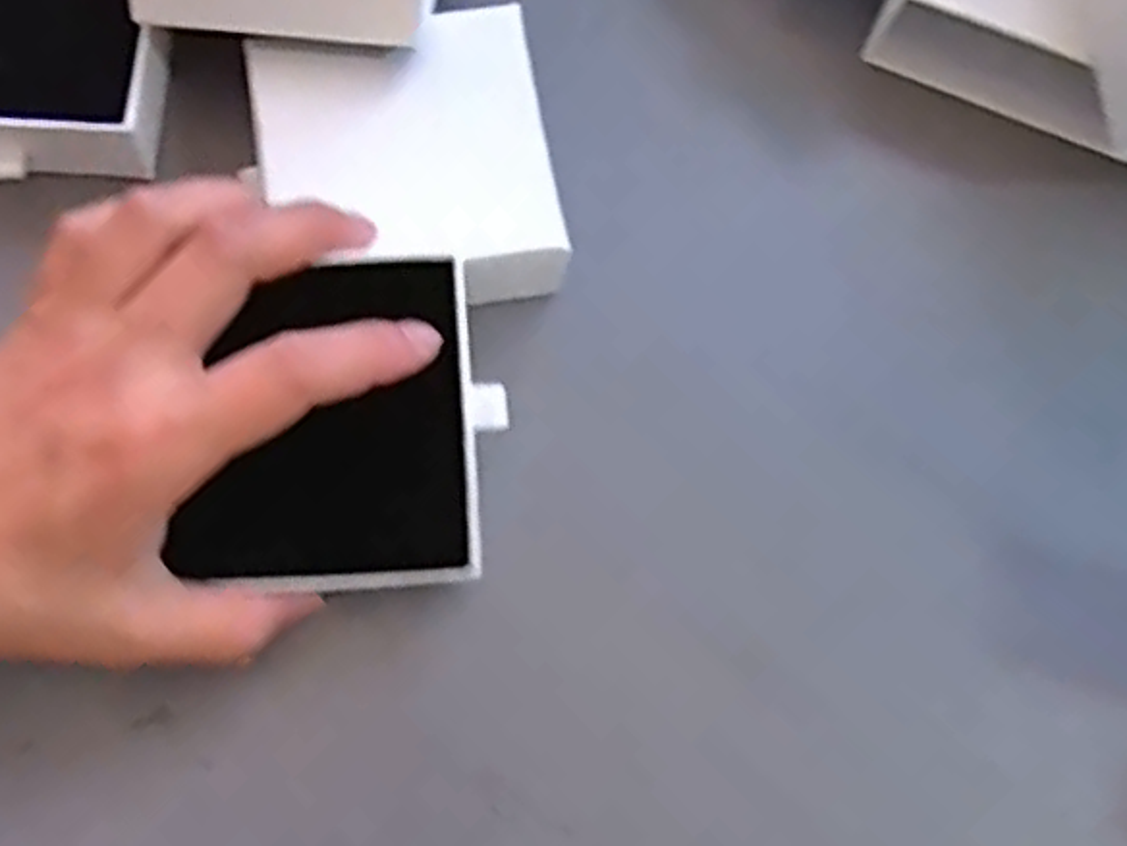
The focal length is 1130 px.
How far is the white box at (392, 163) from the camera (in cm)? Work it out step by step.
Edge pixels: (255, 155), (549, 155)
Physical size: about 9.2 cm
Size in pixels = 549 - 255 = 294 px
Distance = focal length * physical size / size in pixels = 1130 * 9.2 / 294 = 35.4 cm
